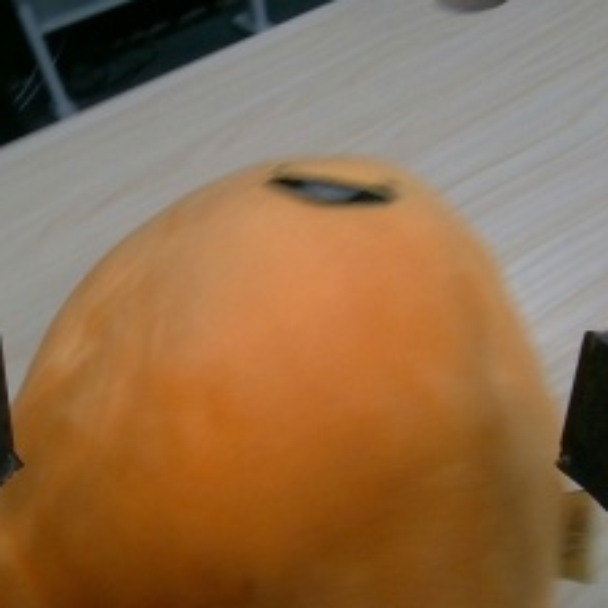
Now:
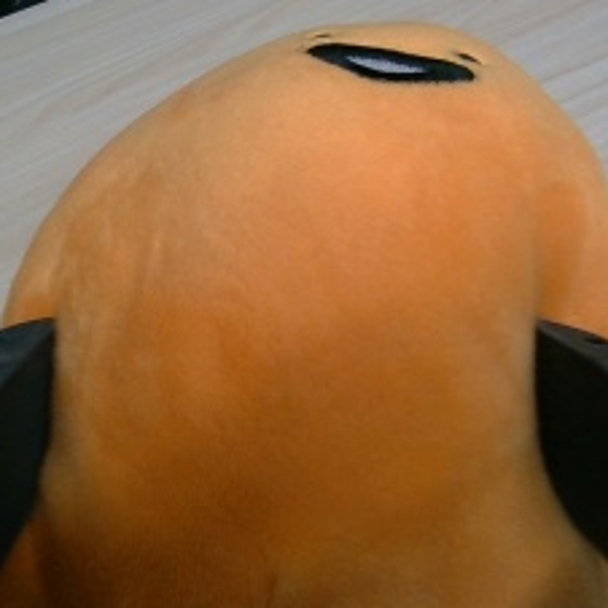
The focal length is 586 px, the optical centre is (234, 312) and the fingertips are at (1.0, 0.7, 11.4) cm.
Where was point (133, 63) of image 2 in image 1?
[122, 179]
